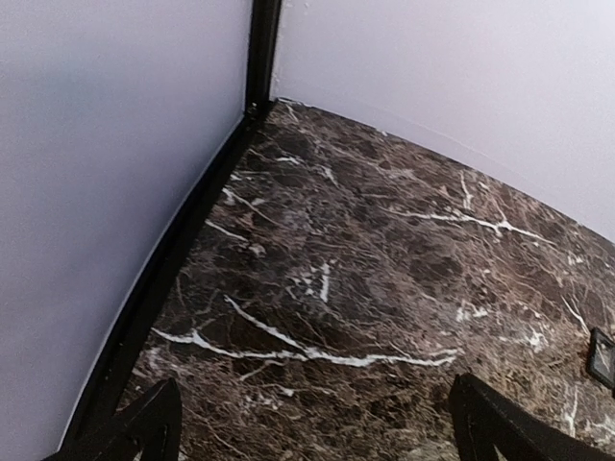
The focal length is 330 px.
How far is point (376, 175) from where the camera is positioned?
0.396 m

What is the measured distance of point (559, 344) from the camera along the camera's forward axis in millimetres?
306

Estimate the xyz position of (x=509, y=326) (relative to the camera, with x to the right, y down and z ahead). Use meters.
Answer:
(0.235, 0.110, 0.311)

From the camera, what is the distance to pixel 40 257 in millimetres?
169

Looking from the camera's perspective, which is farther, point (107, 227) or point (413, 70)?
point (413, 70)

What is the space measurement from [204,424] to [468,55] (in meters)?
0.474

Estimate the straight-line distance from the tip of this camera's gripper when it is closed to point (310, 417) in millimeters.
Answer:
179

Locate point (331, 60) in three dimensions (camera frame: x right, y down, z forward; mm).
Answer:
(39, -224, 399)

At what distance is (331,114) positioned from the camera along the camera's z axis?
447mm

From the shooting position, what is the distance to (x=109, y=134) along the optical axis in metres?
0.204

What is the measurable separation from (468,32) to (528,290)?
0.322m

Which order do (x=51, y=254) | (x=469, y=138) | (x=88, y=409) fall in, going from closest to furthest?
(x=51, y=254), (x=88, y=409), (x=469, y=138)

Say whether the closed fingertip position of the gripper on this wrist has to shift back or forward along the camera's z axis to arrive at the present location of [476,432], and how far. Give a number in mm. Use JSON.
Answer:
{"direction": "back", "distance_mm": 24}

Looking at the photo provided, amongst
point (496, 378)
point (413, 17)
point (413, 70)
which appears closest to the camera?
point (496, 378)

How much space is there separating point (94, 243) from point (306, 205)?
215 mm

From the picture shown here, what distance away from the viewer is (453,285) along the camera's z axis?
1.078ft

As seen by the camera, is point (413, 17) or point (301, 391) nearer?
point (301, 391)

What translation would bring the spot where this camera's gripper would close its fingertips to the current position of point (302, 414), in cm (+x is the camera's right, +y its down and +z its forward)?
(-0.2, 9.8, 14.8)

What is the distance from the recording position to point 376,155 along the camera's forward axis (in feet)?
1.362

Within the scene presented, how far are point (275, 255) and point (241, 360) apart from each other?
0.345ft

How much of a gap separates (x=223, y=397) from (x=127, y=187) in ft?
0.623

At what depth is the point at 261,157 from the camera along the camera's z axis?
1.256 feet

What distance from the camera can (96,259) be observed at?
0.236 metres

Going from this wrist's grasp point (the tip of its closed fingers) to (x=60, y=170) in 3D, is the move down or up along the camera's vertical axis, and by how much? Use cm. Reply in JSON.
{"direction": "up", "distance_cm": 9.0}

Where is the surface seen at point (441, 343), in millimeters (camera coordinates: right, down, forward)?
(137, 113, 292)

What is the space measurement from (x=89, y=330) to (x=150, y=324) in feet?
0.196

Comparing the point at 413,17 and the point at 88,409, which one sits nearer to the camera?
the point at 88,409
